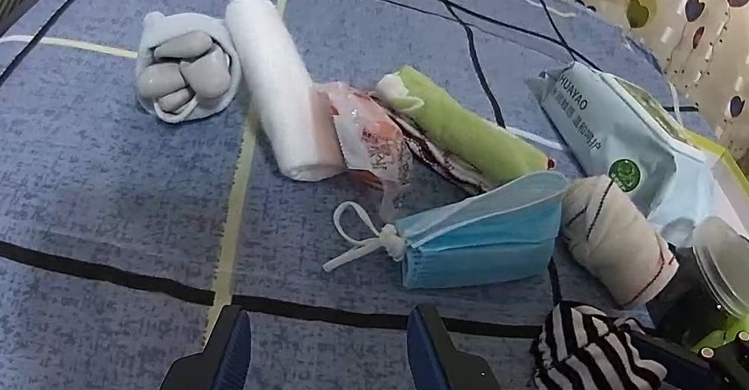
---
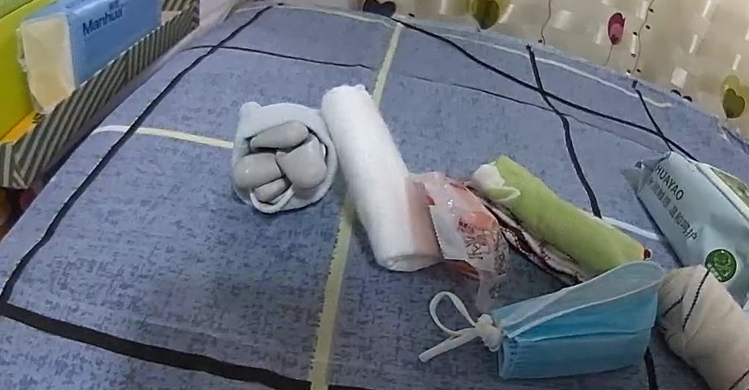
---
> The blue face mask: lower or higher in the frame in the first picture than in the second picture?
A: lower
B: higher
B
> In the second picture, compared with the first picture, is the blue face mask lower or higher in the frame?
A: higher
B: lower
B
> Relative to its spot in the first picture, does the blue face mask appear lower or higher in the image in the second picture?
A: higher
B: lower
B
